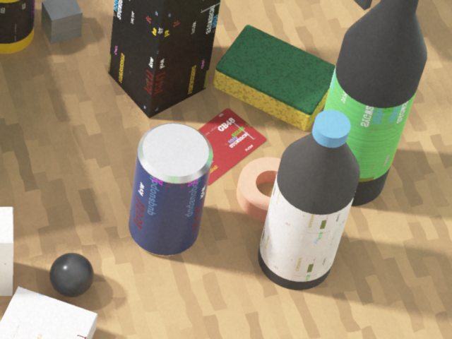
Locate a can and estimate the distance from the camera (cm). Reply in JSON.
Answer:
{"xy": [169, 188], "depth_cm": 133.4}

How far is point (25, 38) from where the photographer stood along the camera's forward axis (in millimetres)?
1541

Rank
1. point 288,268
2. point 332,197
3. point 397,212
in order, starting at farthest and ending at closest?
point 397,212 → point 288,268 → point 332,197

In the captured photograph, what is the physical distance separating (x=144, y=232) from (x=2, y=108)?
0.213 m

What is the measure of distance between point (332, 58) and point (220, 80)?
0.433 ft

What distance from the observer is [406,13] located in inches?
51.17

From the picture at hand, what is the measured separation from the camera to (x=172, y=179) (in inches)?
52.23

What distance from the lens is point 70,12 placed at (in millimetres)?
1541

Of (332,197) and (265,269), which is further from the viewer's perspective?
(265,269)

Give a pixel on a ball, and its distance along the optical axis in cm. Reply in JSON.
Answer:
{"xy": [71, 275], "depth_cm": 135.5}

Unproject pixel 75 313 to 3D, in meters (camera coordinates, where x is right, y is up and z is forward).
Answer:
(-0.131, -0.125, 1.343)

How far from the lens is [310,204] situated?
4.302 feet

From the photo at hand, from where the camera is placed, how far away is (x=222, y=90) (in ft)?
5.073

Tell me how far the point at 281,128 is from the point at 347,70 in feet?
0.632

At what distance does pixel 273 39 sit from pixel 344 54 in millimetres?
217

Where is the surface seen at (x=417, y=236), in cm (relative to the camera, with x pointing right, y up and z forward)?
(18.3, -6.4, 147.1)

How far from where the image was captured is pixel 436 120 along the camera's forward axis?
5.122 feet

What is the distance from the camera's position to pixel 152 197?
135.2 centimetres
